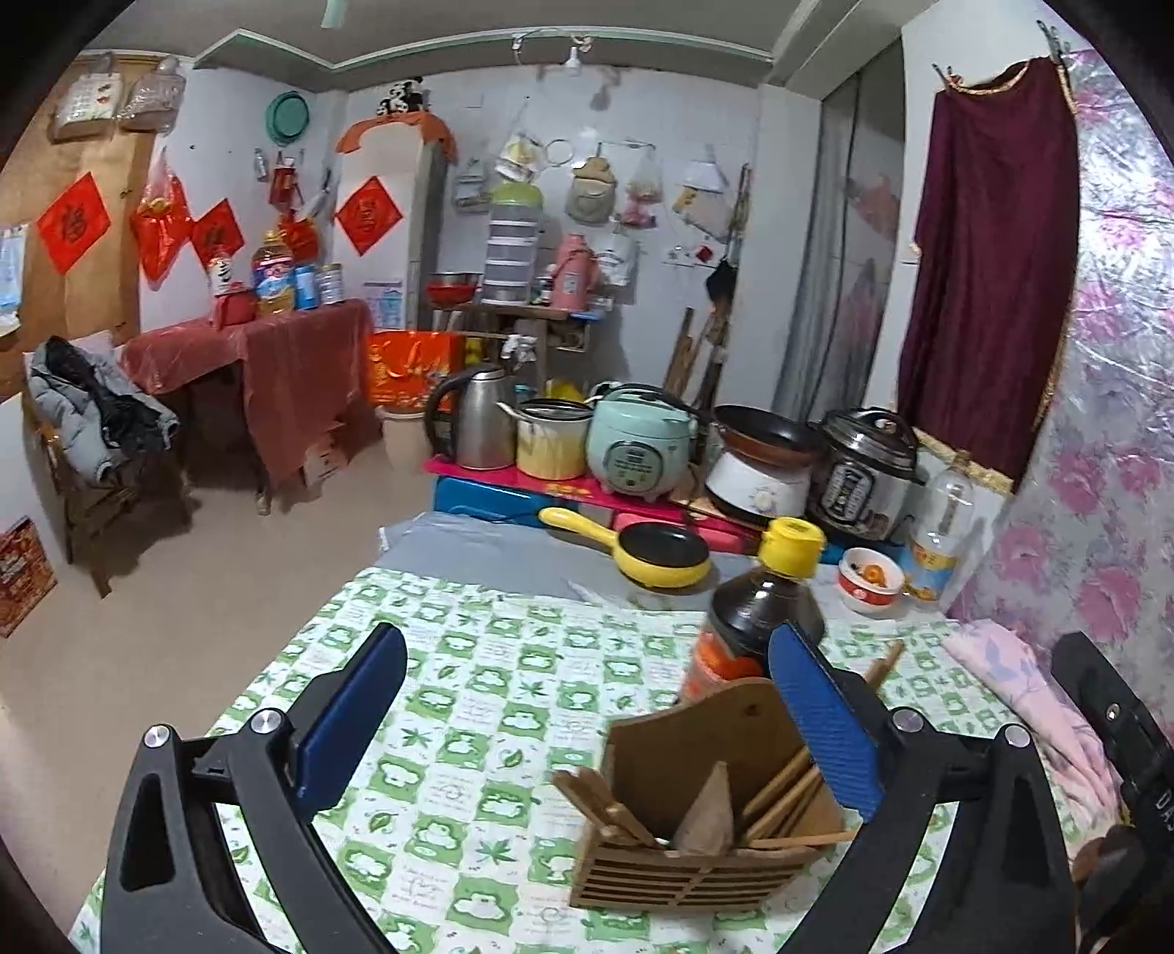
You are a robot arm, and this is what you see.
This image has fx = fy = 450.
Prompt: Real dimensions only: which is smaller, the bowl at pixel (862,594) or the rice cooker at pixel (642,428)?
Response: bowl

Prompt: If the pressure cooker at pixel (862,481) were picked up and set down at the rice cooker at pixel (642,428), which way would it have moved across the image: left or right?
Response: left

Prompt: Moving the bowl at pixel (862,594) horizontally to reach the rice cooker at pixel (642,428): right or left?
Response: left

